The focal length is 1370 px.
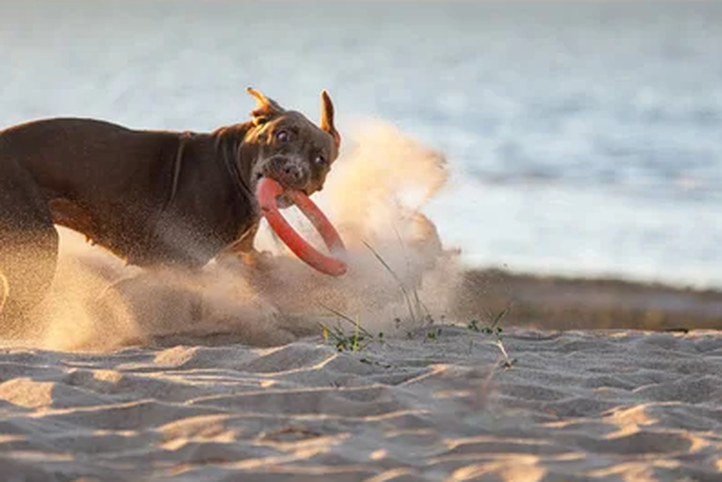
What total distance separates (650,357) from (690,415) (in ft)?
4.48

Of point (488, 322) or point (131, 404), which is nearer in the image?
point (131, 404)

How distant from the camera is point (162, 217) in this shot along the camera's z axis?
293 inches

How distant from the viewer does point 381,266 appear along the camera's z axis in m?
7.75

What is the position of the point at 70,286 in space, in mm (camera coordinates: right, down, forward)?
(-1640, 256, 7712)

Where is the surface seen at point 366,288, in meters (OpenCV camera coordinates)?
(0.03, 0.26, 7.60)

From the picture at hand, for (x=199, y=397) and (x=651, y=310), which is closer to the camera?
(x=199, y=397)

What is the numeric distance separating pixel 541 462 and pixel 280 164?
319cm

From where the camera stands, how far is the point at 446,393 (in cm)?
544

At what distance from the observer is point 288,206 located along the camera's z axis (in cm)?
767

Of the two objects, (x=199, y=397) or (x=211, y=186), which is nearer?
(x=199, y=397)

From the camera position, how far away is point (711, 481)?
454cm

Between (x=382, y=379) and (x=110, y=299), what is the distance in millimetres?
1986

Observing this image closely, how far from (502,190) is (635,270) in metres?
7.75

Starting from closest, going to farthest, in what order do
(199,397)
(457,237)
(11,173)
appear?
(199,397), (11,173), (457,237)

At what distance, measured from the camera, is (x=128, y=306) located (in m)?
7.13

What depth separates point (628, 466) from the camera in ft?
15.2

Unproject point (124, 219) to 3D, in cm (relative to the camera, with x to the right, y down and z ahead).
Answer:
(-128, -12, 744)

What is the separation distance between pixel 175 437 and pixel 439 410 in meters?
1.03

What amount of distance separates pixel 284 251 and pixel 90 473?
3.86 meters

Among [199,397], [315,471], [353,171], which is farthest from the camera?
[353,171]

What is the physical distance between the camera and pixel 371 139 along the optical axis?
8432mm

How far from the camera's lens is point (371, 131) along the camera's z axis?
8.47 meters
